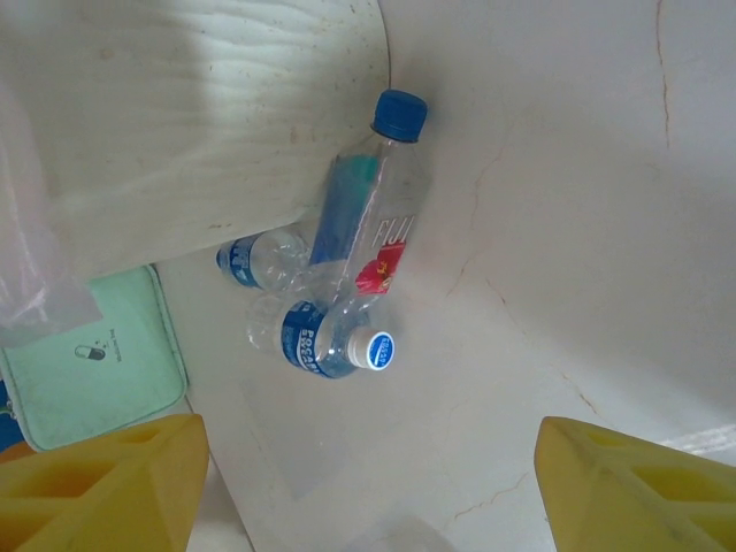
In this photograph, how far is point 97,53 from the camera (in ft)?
0.59

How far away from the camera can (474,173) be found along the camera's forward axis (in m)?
0.28

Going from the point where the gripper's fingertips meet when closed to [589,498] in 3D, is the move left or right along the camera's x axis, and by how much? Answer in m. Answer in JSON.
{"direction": "right", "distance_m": 0.035}

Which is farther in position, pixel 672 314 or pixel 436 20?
pixel 436 20

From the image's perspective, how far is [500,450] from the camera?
1.042 ft

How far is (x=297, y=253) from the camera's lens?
37.4 centimetres

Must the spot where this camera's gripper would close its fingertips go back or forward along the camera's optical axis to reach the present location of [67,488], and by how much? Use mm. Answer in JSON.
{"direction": "back", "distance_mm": 22}

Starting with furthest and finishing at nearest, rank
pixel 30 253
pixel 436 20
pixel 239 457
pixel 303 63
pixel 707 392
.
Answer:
pixel 239 457, pixel 436 20, pixel 303 63, pixel 707 392, pixel 30 253

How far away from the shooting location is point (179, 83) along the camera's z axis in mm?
205

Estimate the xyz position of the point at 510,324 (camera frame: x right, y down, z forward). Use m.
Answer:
(0.092, 0.031, 0.288)

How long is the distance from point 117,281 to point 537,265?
2.148ft

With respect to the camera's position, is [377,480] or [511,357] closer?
[511,357]

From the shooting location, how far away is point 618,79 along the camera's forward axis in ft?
0.70

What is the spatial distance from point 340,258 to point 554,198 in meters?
0.14

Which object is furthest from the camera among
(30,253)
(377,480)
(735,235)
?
(377,480)

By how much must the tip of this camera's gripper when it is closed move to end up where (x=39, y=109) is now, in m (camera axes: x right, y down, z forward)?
(-0.123, -0.096, 0.074)

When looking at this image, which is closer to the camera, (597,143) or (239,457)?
(597,143)

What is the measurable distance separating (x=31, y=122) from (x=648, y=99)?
0.26 meters

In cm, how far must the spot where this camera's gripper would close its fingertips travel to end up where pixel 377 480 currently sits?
37.7

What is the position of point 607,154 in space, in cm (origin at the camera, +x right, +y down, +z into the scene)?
(12.1, -6.1, 22.4)

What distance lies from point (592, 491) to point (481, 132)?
0.23 m

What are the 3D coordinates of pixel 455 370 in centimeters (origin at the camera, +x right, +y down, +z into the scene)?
(6.6, 6.9, 33.0)

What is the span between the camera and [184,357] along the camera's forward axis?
755mm

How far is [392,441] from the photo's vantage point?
402 mm

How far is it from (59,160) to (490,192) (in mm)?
220

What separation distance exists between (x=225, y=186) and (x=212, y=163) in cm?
2.0

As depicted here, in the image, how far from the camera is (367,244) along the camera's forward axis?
0.30 meters
